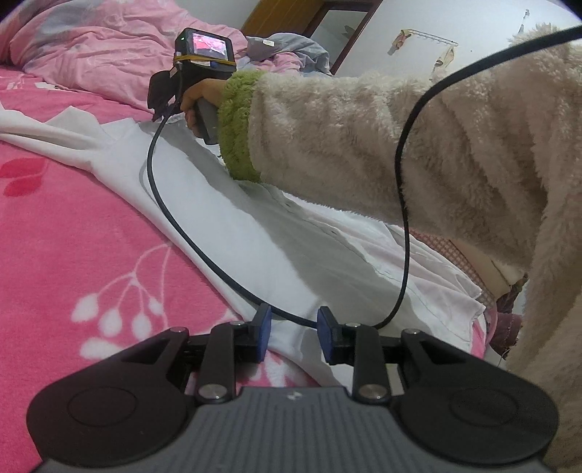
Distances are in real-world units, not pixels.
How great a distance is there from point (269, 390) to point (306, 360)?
0.245 feet

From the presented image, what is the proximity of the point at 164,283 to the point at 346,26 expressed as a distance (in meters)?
3.466

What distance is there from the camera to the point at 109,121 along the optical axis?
0.289 meters

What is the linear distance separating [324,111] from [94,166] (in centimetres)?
19.7

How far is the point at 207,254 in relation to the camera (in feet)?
0.541

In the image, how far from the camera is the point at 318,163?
219 mm

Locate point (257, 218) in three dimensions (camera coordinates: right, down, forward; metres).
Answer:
(-0.032, -0.024, 0.246)

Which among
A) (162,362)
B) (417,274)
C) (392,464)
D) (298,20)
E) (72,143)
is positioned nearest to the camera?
(392,464)

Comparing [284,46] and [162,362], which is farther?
[284,46]

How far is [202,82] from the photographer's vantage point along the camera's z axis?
0.907 feet

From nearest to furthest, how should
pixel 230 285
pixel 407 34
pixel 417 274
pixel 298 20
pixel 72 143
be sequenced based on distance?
1. pixel 230 285
2. pixel 72 143
3. pixel 417 274
4. pixel 407 34
5. pixel 298 20

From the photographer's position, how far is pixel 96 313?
0.092 m

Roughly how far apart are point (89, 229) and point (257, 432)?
5.88 inches

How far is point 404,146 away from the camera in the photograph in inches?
6.55

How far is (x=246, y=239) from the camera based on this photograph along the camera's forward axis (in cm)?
20.4

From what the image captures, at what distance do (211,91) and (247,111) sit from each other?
2.96 inches

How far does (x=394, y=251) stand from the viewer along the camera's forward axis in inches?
14.78

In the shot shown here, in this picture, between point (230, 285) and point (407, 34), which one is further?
point (407, 34)

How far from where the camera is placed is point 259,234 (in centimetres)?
22.3

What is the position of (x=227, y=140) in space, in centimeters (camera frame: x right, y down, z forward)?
(-7.0, -11.2, 27.1)

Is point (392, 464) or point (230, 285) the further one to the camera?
point (230, 285)

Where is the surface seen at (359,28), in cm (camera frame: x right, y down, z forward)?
(57.8, -189.8, 174.8)

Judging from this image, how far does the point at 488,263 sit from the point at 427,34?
6.128 ft
